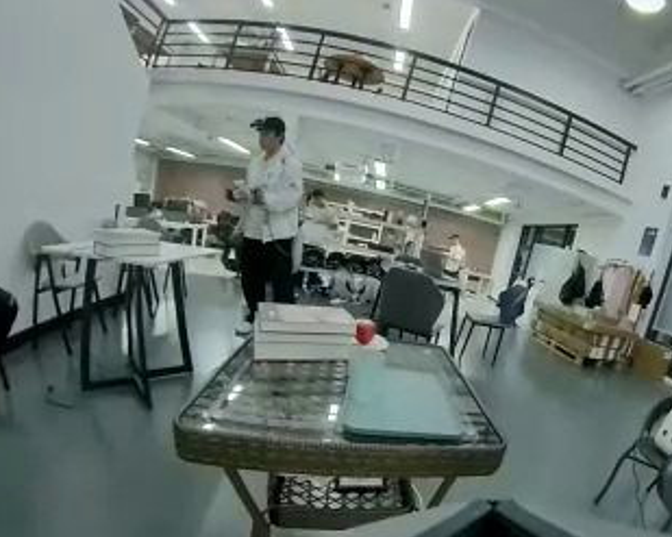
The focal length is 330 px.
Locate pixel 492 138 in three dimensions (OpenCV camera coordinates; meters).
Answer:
(2.021, -1.937, 4.270)

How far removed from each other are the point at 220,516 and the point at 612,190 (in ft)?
19.57

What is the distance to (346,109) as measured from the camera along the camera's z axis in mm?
4597

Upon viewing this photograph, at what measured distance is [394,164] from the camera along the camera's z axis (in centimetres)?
614.3

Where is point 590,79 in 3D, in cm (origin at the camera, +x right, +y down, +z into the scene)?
(380.1, -351.5, 425.2)

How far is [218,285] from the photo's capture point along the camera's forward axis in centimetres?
467.3

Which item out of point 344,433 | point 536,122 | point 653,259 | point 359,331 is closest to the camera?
point 344,433

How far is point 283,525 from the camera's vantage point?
0.70 m

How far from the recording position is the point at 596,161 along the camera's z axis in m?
4.01

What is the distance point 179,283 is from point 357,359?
1.61 m

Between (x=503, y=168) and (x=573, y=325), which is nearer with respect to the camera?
(x=573, y=325)

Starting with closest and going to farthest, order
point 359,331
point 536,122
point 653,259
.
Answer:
point 359,331, point 653,259, point 536,122

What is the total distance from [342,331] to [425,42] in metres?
6.25

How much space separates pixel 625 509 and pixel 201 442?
179.3 cm

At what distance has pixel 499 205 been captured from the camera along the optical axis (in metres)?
6.13

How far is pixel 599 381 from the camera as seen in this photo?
2564 millimetres

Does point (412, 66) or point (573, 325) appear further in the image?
point (412, 66)

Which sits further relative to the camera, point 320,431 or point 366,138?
point 366,138

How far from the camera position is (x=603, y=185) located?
4.03 m

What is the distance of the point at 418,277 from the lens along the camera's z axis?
6.652 ft

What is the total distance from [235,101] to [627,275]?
593.6 cm

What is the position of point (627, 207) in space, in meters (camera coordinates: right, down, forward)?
(4.525, -1.299, 4.022)

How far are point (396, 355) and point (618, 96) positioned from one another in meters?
6.42
